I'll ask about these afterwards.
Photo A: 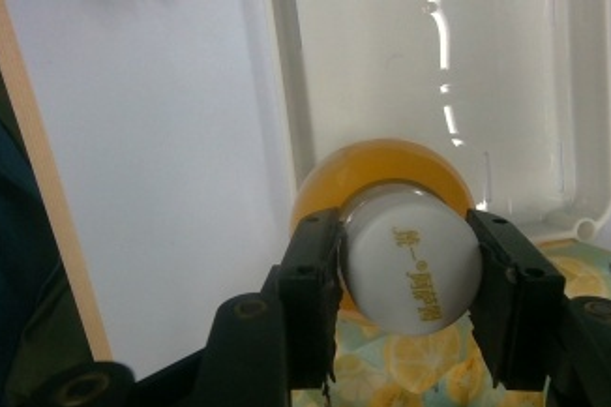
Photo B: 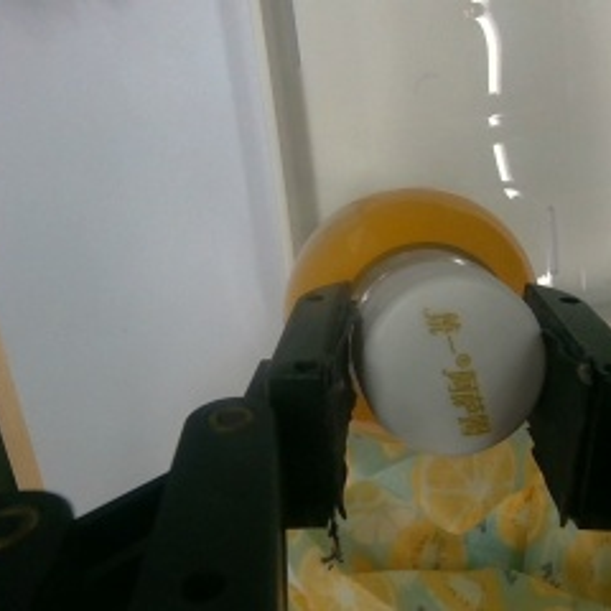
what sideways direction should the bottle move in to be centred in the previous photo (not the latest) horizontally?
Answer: Left
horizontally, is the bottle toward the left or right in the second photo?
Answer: Right
